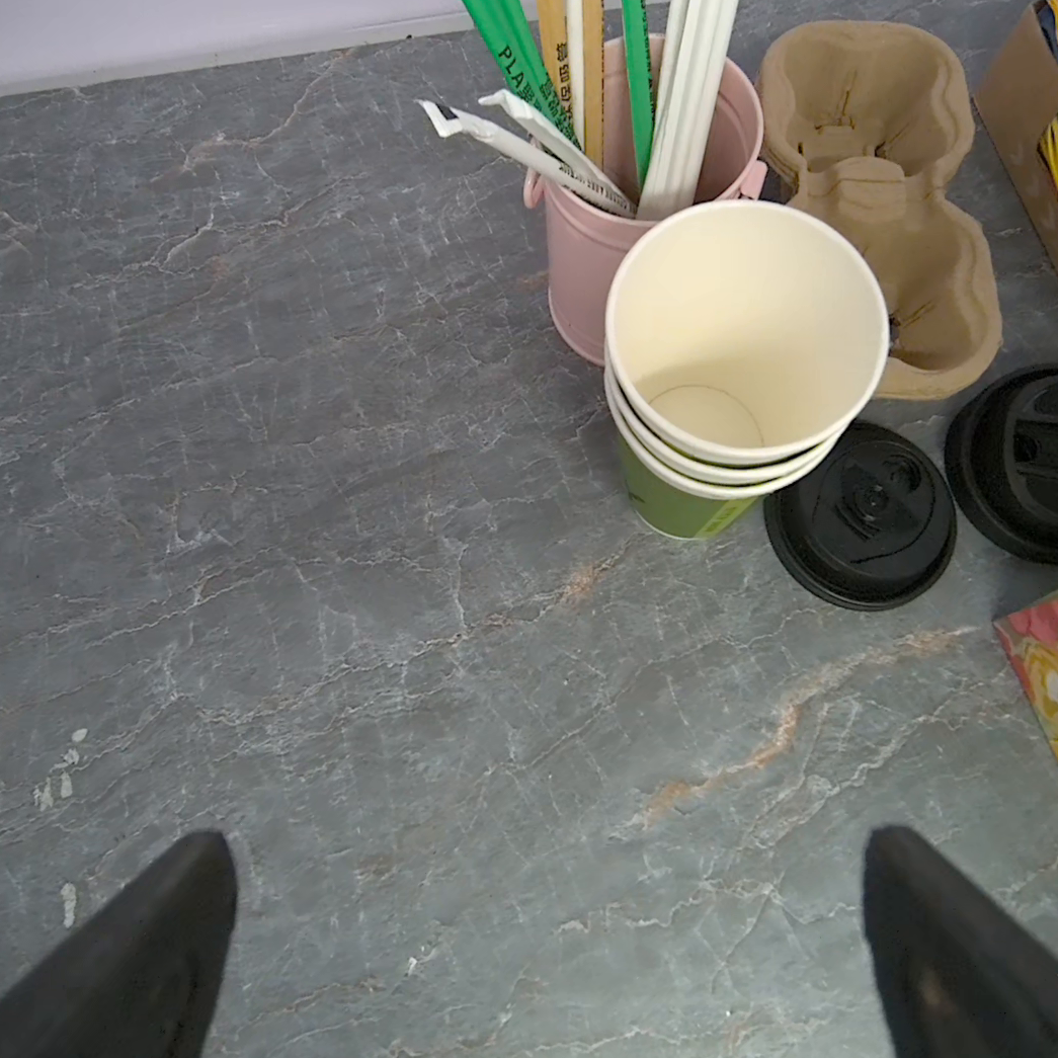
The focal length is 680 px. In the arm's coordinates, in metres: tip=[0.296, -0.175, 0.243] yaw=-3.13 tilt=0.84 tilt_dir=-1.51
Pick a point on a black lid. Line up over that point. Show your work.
Black lid: at (861, 526)
Spot straight below the gripper: (550, 806)
Offset right in the picture: about 0.148 m
Offset up in the picture: about 0.114 m
Picture right, in the arm's axes = (cos(yaw), sin(yaw)) = (cos(-3.13), sin(-3.13)) = (-1.000, -0.012)
Picture up, in the arm's axes = (-sin(yaw), cos(yaw)) = (0.012, -1.000)
Move = offset right * picture right + offset up * picture up = 0.148 * (-1.000, -0.012) + 0.114 * (0.012, -1.000) = (-0.147, -0.116) m
Target = tip + move = (0.296, -0.175) + (-0.147, -0.116) = (0.149, -0.291) m
Length of the move = sqrt((-0.147)^2 + (-0.116)^2) = 0.187 m
Lined up before the move (within 0.02 m)? 0.187 >= 0.02, so no
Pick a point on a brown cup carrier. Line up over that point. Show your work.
Brown cup carrier: at (868, 108)
Spot straight below the gripper: (550, 806)
Offset right in the picture: about 0.188 m
Offset up in the picture: about 0.347 m
Picture right, in the arm's axes = (cos(yaw), sin(yaw)) = (cos(-3.13), sin(-3.13)) = (-1.000, -0.012)
Picture up, in the arm's axes = (-sin(yaw), cos(yaw)) = (0.012, -1.000)
Move = offset right * picture right + offset up * picture up = 0.188 * (-1.000, -0.012) + 0.347 * (0.012, -1.000) = (-0.184, -0.349) m
Target = tip + move = (0.296, -0.175) + (-0.184, -0.349) = (0.112, -0.524) m
Length of the move = sqrt((-0.184)^2 + (-0.349)^2) = 0.395 m
Lined up before the move (within 0.02 m)? 0.395 >= 0.02, so no
